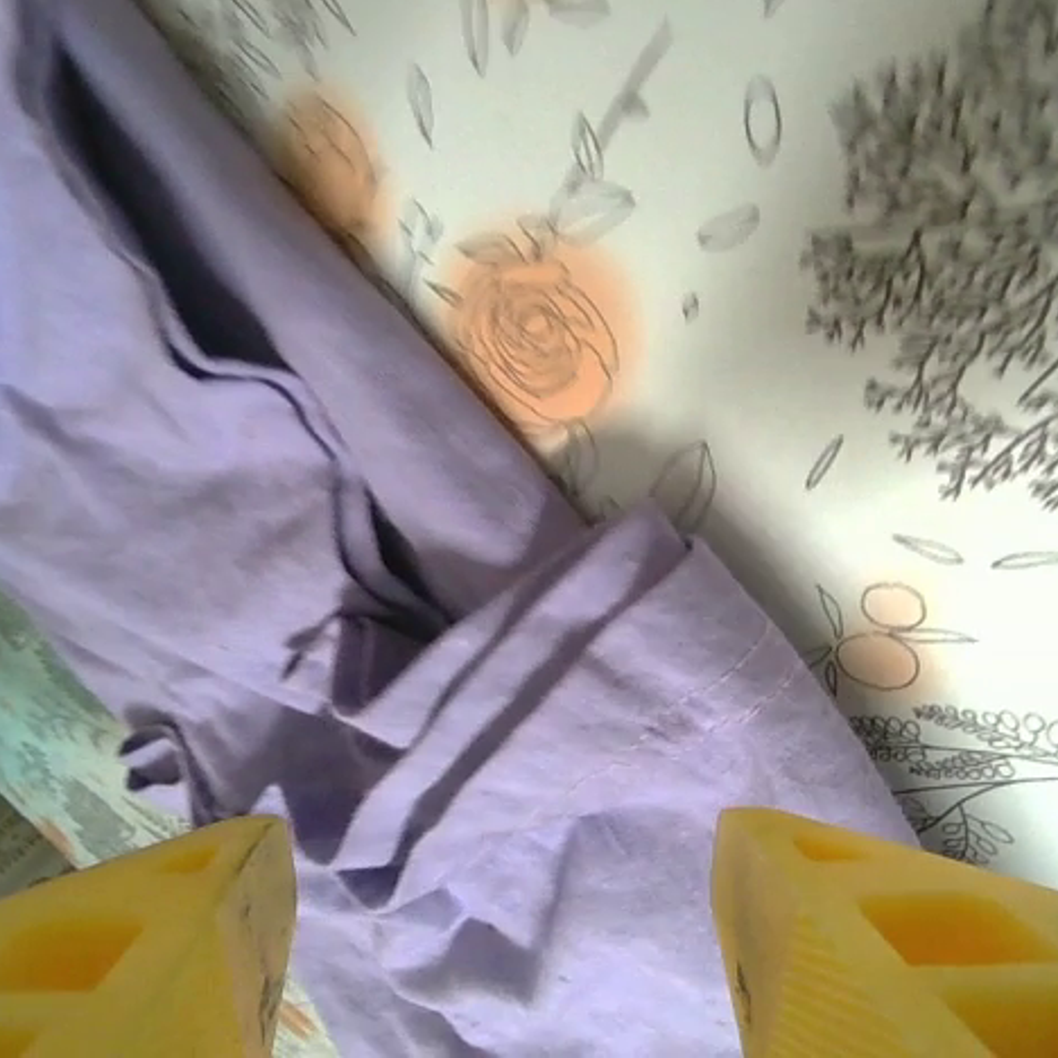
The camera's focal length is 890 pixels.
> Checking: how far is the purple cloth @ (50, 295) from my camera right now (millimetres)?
174
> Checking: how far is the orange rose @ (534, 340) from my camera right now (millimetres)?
126
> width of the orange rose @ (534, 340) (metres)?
0.027
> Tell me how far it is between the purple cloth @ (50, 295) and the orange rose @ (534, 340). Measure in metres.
0.107
